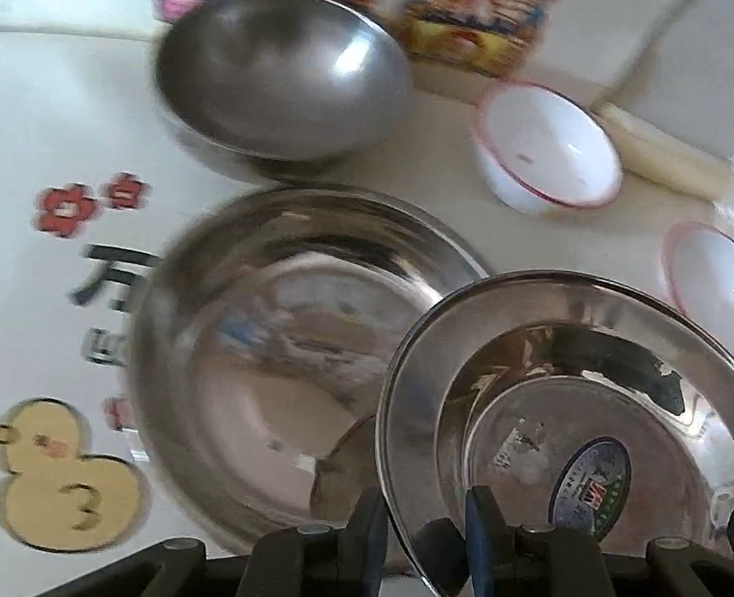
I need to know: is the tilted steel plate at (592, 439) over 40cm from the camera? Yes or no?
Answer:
no
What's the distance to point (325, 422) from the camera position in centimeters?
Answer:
approx. 24.0cm
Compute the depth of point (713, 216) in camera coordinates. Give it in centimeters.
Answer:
approx. 35.1cm
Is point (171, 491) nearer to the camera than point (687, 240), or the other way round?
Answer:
point (171, 491)
